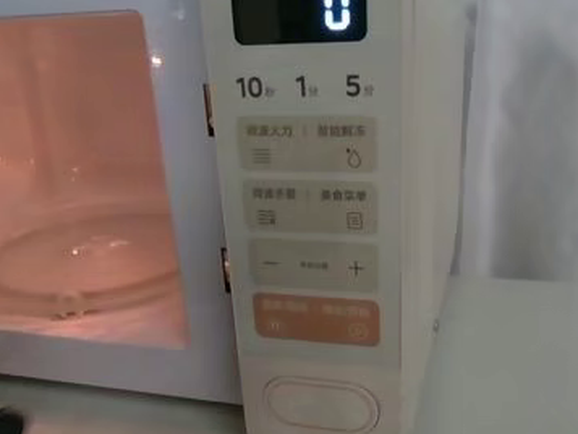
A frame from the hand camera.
Prompt: Could you tell me how long the button @ column 305, row 402 is in the real world (metres)?
Response: Looks like 0.06 meters.

Prompt: Distance of the button @ column 305, row 402 from the lens (metres)?
Response: The camera is 0.31 meters from the button @ column 305, row 402.

